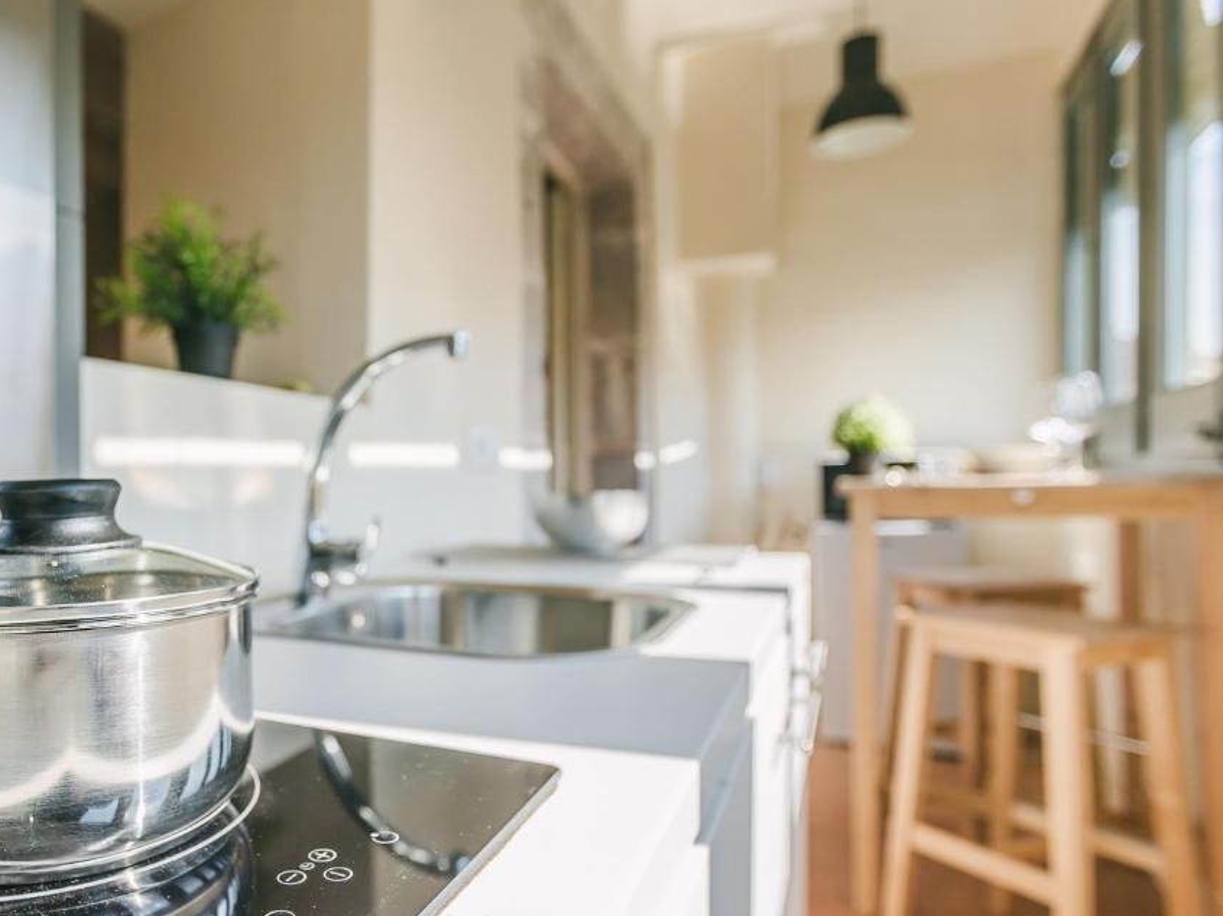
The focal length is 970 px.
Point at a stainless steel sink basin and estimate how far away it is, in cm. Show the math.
Pixel: (476, 619)
Edges: (253, 616), (691, 607)
Size in the image = sqrt((691 - 253)**2 + (616 - 607)**2) = 438 px
Actual size ~ 42.7 cm
Depth = focal length * actual size / size in the image = 970 * 42.7 / 438 = 94.6 cm
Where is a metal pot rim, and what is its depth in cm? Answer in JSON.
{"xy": [31, 614], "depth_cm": 39.0}
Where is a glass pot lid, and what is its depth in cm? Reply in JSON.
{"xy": [46, 572], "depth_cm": 41.8}
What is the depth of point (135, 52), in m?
1.323
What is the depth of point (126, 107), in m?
1.345
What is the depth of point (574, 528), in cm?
118.0
